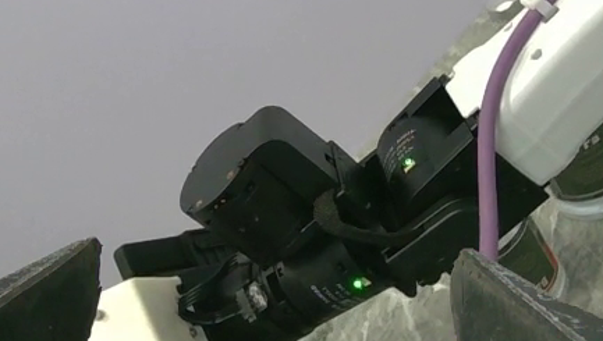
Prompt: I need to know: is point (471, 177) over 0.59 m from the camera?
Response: no

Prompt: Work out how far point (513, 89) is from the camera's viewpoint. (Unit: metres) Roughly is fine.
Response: 0.28

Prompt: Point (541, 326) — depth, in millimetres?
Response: 95

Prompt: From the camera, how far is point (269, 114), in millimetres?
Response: 293

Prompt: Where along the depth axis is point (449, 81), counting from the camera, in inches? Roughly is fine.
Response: 12

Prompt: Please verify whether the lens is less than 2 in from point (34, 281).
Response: no

